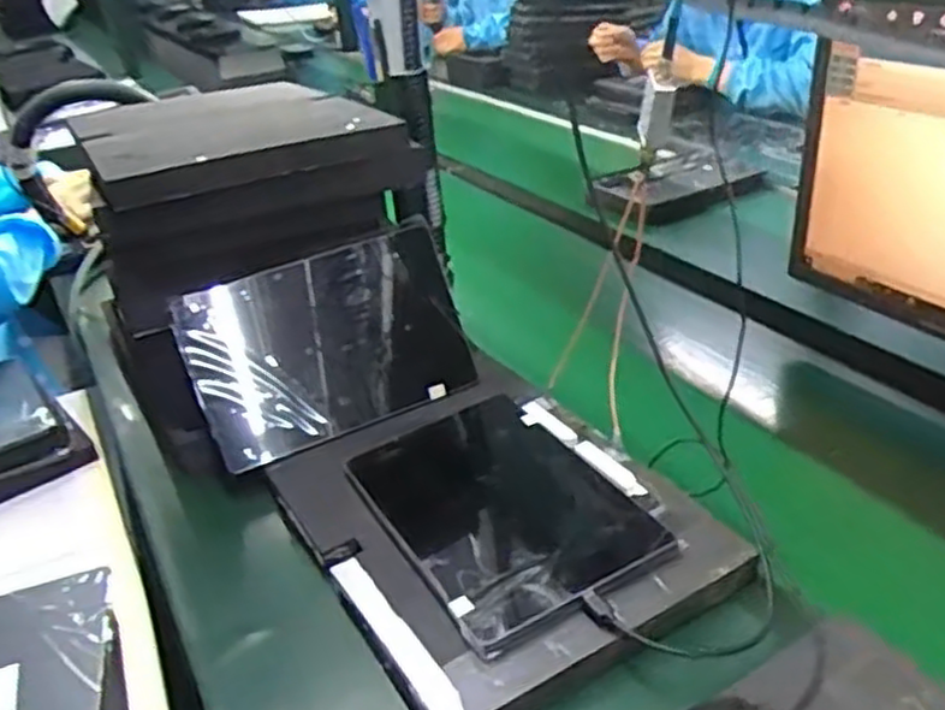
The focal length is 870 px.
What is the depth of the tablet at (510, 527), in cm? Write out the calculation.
Opposite edges: (440, 420), (574, 605)
Actual span ≈ 18.1 cm
Span in pixels = √((574 - 440)² + (605 - 420)²) = 228 px
Distance from the camera = focal length × actual span / span in pixels = 870 × 18.1 / 228 = 69.1 cm
